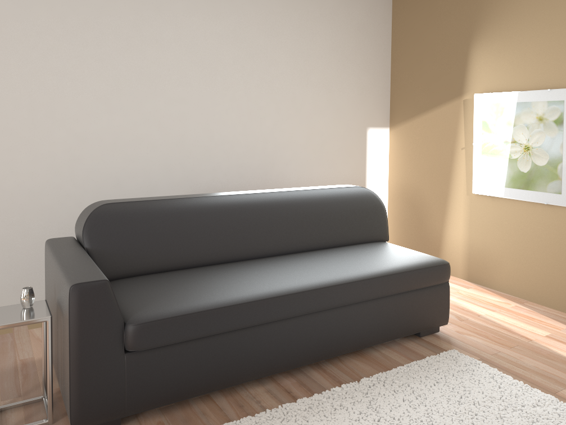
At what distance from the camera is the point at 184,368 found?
2298 millimetres

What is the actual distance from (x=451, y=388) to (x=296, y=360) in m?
0.76

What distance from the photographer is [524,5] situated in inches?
139

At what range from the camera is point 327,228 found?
3.34 metres

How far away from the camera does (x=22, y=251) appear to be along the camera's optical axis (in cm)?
335

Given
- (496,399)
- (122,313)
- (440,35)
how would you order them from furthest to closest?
(440,35) → (496,399) → (122,313)

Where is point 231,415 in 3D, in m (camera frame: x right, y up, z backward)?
(-0.23, -0.89, -2.32)

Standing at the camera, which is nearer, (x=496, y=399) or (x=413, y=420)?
(x=413, y=420)

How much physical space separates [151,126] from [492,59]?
2.71m

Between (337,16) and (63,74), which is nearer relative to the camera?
(63,74)

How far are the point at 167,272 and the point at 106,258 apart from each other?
1.08ft

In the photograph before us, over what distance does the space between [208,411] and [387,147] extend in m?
3.27

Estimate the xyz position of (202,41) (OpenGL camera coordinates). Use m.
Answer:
(-0.63, 1.33, -3.74)

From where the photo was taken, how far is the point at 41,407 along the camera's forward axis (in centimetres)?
236

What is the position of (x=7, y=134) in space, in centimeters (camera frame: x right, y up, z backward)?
(-179, 51, -318)

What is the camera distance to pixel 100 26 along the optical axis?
11.0ft

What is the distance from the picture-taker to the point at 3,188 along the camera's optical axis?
322cm

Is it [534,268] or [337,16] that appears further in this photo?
[337,16]

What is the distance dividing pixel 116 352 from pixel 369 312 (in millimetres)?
1366

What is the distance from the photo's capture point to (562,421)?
2250 mm

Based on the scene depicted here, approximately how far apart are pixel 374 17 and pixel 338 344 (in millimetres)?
3191

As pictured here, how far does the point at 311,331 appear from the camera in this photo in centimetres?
264

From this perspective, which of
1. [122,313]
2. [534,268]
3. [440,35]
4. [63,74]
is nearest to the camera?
[122,313]
